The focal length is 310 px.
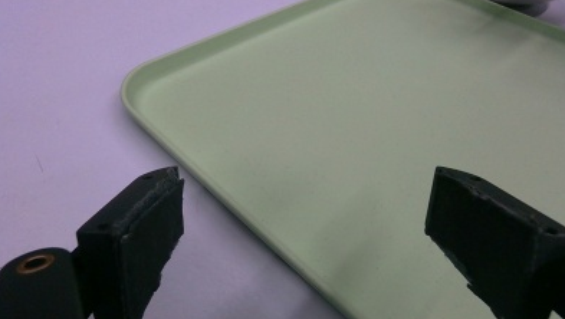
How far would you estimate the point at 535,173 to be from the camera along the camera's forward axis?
20.3 cm

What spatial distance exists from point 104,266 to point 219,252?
88 mm

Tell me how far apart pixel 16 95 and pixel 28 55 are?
0.148 ft

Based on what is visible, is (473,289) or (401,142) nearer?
(473,289)

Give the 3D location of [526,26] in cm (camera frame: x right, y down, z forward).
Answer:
(25.6, -14.0, 33.1)

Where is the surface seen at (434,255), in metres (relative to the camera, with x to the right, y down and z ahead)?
(0.077, 0.049, 0.158)

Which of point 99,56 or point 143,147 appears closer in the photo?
point 143,147

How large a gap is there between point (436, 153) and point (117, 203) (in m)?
0.192

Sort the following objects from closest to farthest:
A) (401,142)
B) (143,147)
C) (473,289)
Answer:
(473,289), (143,147), (401,142)

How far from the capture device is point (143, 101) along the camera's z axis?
0.200 m

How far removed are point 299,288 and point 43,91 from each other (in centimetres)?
20.0

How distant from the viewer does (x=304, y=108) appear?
0.215 meters

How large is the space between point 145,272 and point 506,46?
14.60 inches

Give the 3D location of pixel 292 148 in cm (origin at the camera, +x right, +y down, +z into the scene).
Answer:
(0.6, -0.7, 19.1)

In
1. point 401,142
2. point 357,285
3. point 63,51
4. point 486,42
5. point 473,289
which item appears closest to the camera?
point 473,289

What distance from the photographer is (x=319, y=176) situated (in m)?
0.181

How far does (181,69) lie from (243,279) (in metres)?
0.153

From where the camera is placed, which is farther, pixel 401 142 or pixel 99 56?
pixel 99 56

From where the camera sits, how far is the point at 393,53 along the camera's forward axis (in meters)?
0.275

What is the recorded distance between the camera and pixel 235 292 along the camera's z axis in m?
0.136

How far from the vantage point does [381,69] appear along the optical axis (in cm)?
25.6

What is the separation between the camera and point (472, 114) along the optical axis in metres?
0.233

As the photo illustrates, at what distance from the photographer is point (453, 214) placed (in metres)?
0.086
